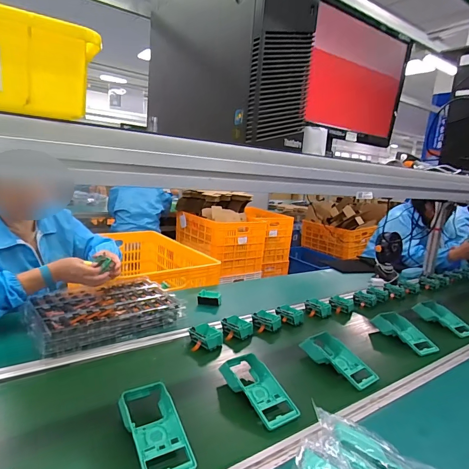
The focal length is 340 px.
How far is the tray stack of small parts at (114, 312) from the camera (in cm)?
97.4
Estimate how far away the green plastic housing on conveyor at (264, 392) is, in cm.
71.4
